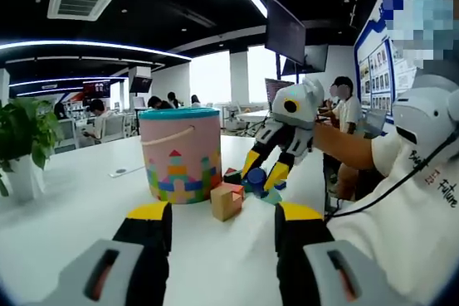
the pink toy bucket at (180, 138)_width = 17.1 centimetres
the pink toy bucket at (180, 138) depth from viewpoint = 33.5 centimetres
